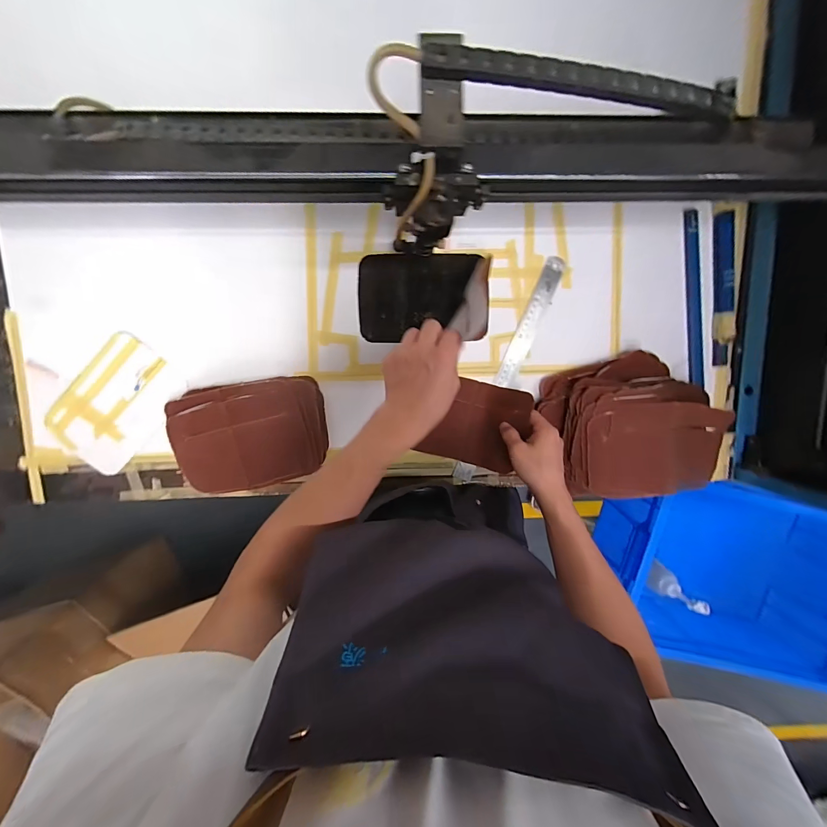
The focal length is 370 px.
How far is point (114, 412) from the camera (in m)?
0.566
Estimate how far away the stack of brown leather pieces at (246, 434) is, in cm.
57.5
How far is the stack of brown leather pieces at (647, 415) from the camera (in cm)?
57.6
